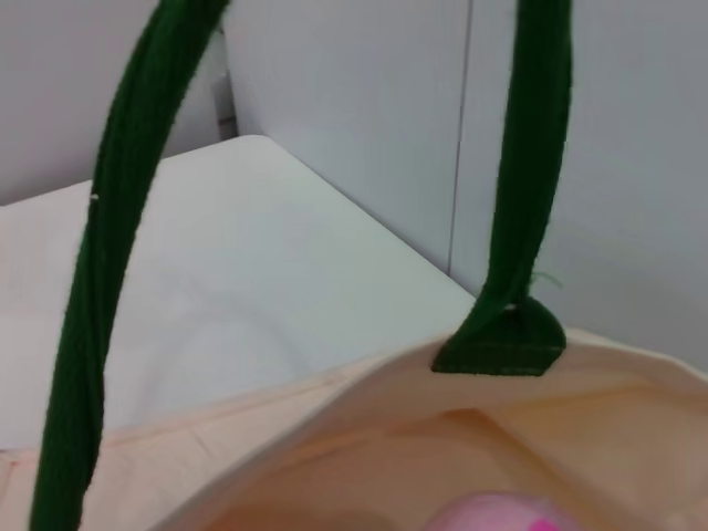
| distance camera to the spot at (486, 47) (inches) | 17.8 |
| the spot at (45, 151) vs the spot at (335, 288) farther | spot at (45, 151) |
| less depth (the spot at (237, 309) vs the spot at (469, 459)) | spot at (469, 459) |
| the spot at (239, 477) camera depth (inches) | 16.5 |
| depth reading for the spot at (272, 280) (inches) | 22.8 |
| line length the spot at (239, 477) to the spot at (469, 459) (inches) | 5.7 |
